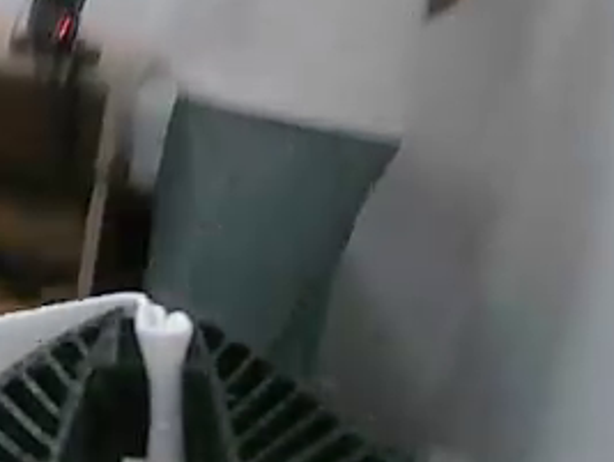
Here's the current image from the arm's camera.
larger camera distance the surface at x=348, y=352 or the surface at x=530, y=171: the surface at x=348, y=352
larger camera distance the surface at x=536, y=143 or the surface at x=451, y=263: the surface at x=451, y=263
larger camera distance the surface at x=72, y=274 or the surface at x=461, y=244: the surface at x=461, y=244
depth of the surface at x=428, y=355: 1.68 meters
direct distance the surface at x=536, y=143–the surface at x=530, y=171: 0.04 meters
